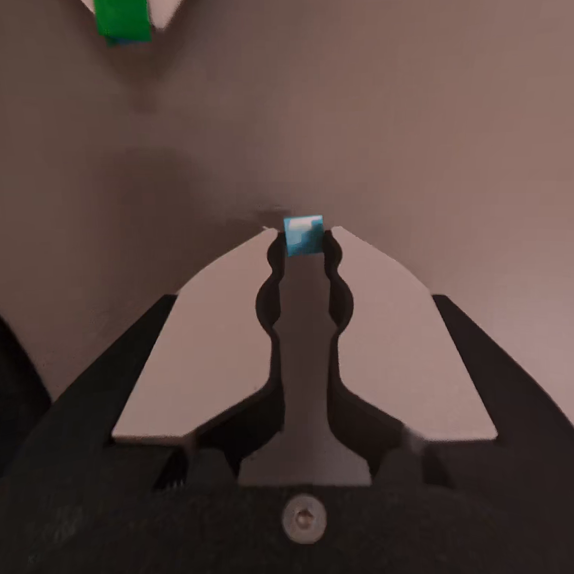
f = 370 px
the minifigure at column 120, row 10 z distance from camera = 8.5 cm.
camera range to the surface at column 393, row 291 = 9.6 cm.
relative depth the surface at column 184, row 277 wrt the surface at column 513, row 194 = 3.1 cm.
